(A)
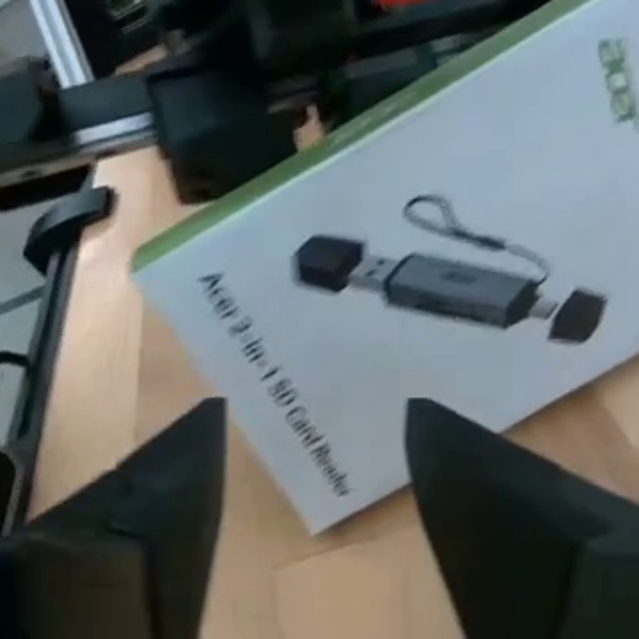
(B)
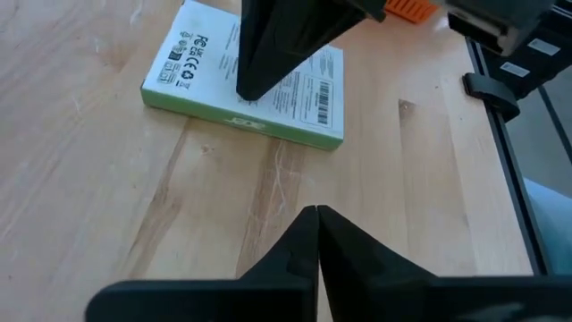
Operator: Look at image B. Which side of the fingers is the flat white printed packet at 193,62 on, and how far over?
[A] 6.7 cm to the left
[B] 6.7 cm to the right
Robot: A
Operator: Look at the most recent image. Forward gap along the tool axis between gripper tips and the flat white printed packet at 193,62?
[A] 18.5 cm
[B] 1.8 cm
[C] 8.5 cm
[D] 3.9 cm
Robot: C
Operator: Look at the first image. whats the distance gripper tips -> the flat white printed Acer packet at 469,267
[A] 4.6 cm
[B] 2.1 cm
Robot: A
